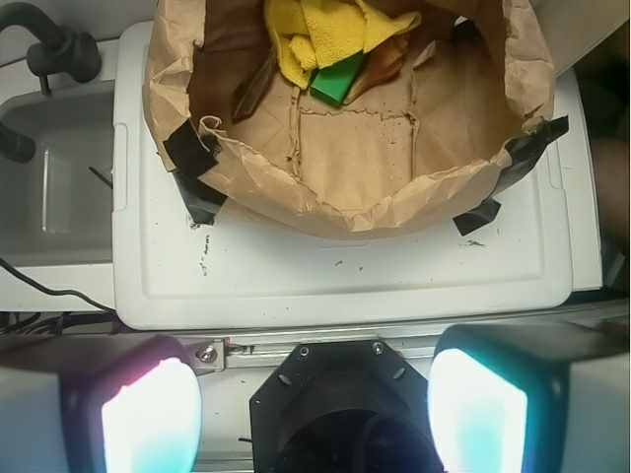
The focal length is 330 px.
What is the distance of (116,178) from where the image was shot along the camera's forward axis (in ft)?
0.898

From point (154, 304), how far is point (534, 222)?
32.8 centimetres

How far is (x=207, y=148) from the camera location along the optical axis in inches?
6.48

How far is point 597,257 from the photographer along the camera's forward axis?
26.1cm

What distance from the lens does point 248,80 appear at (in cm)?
26.6

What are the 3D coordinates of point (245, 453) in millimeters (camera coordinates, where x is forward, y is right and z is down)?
(258, -45, 174)

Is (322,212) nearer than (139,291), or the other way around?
(322,212)

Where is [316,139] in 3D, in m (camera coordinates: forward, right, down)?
(0.276, 0.015, -0.087)

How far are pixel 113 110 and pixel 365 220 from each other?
256mm

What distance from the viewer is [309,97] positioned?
0.915ft

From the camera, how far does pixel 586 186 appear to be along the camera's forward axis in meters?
0.266

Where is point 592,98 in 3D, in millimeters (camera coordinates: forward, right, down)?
(270, 271, -133)

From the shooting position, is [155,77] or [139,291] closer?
[155,77]

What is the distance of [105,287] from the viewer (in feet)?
0.896

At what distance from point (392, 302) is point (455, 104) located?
17.7 cm

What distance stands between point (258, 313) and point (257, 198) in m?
0.127

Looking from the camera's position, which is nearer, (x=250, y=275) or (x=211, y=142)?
(x=211, y=142)

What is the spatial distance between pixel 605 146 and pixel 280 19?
308 mm

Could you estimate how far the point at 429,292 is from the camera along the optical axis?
0.863ft

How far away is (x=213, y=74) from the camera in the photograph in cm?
27.8

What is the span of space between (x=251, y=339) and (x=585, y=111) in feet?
1.180
